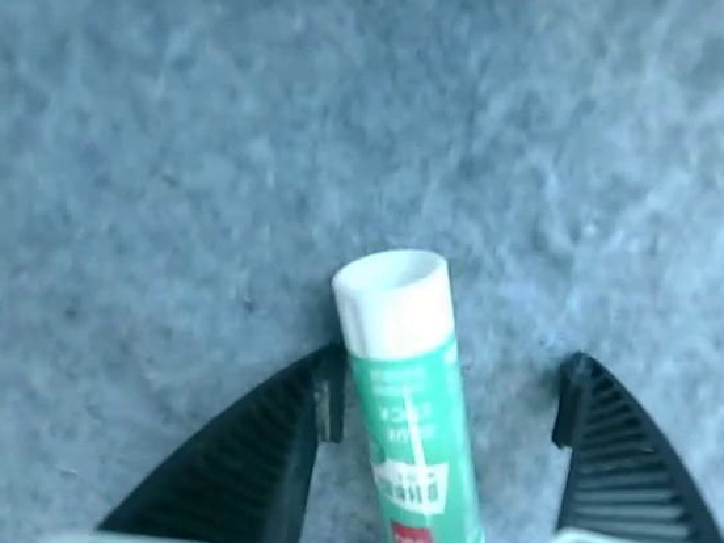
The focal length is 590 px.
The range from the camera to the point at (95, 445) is 5.1 inches.
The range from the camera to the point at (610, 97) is 3.9 inches.
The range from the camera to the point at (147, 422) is 5.0 inches.
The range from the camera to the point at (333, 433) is 4.4 inches.
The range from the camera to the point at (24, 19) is 3.9 inches.
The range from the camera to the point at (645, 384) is 4.7 inches.
